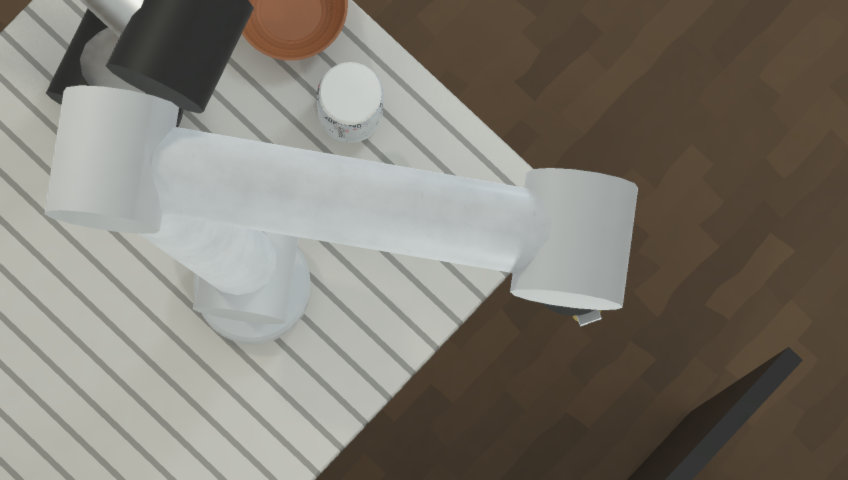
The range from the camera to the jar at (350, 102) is 9.8 feet.
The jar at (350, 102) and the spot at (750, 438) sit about 3.1 feet from each other.
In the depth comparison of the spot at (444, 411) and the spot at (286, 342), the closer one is the spot at (286, 342).
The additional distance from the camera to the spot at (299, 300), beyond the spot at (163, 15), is 1.7 feet.
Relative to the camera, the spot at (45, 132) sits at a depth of 10.1 feet.
